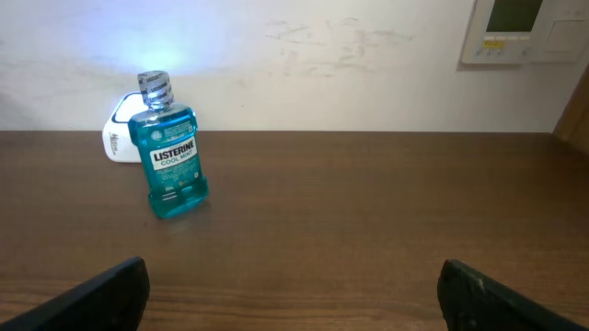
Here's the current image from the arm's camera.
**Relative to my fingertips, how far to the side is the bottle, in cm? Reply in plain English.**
Measured sideways from the fingers, the position of the bottle is 14.5 centimeters left.

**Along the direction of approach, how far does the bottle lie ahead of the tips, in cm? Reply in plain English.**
Depth-wise, along the approach, the bottle lies in front of the fingers by 24.4 centimeters.

